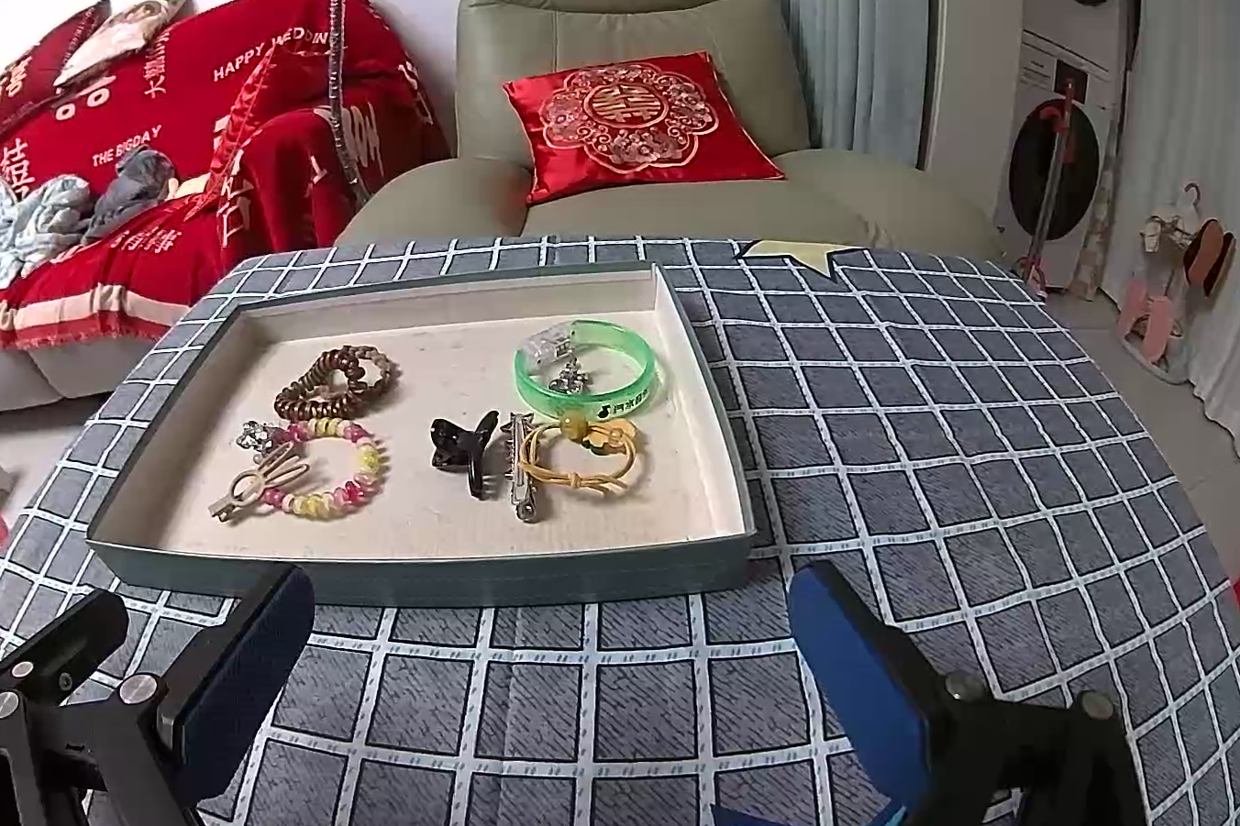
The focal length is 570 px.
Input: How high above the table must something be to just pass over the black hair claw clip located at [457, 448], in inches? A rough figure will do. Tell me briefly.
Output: Its top is 1 in up.
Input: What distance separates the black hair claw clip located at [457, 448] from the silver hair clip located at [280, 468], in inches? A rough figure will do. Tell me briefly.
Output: Roughly 4 in in a straight line.
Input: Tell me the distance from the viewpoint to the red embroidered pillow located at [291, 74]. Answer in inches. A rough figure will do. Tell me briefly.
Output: About 34 in from the camera.
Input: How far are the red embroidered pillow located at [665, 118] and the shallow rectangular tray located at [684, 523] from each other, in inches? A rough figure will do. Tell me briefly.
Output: It's about 33 in.
